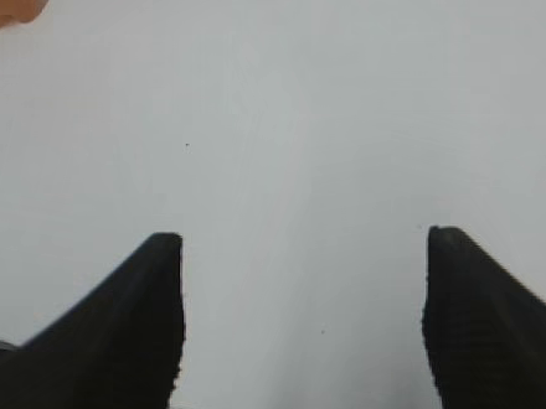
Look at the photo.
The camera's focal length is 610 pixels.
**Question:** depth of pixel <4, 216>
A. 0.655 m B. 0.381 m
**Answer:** B.

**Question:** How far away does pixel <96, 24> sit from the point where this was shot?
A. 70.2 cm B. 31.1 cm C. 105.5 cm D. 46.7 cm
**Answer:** D.

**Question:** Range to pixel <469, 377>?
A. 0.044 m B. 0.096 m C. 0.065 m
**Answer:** B.

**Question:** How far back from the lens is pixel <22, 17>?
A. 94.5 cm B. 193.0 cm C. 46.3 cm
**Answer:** C.

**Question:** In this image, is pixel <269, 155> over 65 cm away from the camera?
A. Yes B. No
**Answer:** B.

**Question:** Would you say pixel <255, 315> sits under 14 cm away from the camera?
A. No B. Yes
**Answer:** A.

